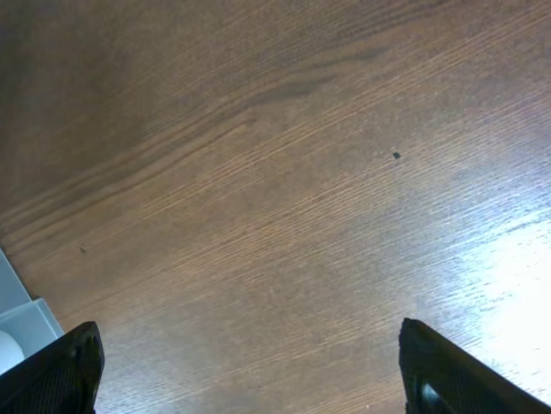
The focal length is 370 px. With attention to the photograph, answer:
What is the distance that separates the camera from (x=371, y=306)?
0.289 m

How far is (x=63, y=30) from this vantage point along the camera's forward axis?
0.904ft

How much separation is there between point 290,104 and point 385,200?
0.098 m

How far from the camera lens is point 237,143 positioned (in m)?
0.279

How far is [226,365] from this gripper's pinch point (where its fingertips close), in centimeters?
23.3

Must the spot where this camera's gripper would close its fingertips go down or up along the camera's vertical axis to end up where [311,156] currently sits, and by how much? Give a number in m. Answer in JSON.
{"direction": "up", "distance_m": 0.071}

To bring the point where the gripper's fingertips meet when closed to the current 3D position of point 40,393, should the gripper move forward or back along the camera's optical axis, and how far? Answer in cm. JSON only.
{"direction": "back", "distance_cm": 2.8}

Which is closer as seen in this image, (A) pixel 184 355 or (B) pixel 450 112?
(B) pixel 450 112

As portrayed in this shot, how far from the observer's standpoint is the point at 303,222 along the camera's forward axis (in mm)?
284

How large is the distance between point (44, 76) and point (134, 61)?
0.257ft

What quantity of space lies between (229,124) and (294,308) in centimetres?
15.0

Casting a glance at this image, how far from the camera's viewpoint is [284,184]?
0.281 metres

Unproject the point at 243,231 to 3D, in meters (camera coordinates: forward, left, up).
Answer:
(0.288, 0.025, -0.019)

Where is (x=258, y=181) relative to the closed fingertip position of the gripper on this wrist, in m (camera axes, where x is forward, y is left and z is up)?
(0.187, 0.004, 0.054)

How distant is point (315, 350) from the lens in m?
0.297

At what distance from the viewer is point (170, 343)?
305 mm

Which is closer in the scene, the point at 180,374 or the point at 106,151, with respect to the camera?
the point at 106,151

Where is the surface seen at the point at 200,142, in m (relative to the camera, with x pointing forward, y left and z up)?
(0.281, 0.058, 0.049)

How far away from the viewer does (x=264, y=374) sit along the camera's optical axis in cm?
30.3

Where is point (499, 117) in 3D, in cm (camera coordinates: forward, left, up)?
(26.5, -15.2, 6.0)

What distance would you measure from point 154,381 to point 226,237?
0.144 metres

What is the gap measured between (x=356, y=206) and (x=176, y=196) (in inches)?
5.41

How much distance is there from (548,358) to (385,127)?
20.4 centimetres

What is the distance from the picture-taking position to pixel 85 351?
8.3 cm

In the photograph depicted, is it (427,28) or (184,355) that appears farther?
(184,355)
